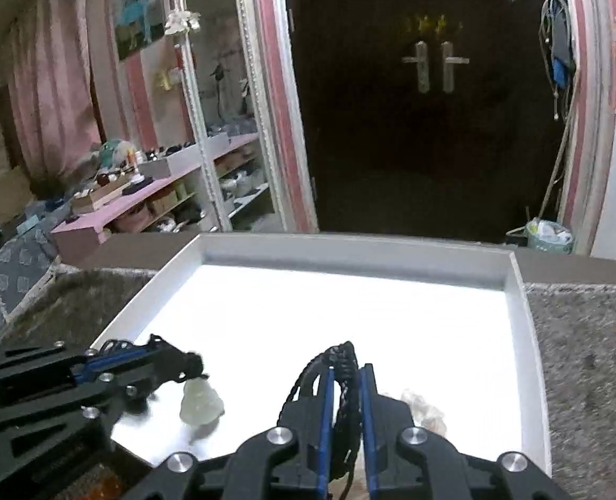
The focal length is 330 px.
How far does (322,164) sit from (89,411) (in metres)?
1.828

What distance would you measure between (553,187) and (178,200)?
6.557 ft

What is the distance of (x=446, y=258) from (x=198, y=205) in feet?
5.515

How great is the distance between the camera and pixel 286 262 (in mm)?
336

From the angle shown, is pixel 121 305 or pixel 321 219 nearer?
pixel 121 305

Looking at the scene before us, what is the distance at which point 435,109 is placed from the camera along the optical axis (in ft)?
4.742

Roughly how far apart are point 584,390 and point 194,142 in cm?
180.6

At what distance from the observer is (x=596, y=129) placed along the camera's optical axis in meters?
0.944

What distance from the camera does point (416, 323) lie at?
240 millimetres

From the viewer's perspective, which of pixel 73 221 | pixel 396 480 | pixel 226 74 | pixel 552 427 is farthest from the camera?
pixel 226 74

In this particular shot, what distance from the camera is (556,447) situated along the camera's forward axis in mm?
124

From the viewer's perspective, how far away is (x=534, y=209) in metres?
1.472

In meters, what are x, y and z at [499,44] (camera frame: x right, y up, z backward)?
(0.871, 1.044, -1.142)

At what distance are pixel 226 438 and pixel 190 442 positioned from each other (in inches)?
1.05

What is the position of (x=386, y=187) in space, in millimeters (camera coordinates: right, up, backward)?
(431, 353, -1759)

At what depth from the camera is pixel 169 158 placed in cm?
142.7

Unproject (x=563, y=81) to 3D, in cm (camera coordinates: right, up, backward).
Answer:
(118.6, 88.5, -105.7)

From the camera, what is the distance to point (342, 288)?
0.293 m

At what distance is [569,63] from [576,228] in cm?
85.9

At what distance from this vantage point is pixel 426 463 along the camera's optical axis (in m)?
0.058

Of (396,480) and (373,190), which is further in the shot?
(373,190)

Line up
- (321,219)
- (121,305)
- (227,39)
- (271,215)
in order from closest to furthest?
1. (121,305)
2. (227,39)
3. (321,219)
4. (271,215)

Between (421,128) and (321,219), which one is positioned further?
(321,219)
